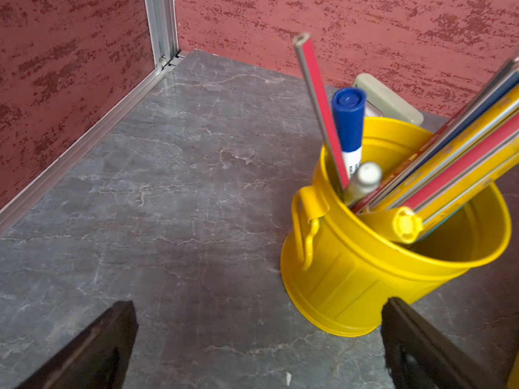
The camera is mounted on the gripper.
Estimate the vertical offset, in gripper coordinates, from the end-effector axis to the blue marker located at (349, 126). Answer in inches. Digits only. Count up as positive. 1.8
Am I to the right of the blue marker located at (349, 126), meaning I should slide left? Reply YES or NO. NO
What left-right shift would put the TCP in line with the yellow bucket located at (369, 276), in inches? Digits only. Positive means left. -2.1
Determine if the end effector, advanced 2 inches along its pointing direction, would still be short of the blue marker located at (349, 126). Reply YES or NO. YES
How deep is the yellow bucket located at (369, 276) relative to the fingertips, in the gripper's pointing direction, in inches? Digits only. 1.0
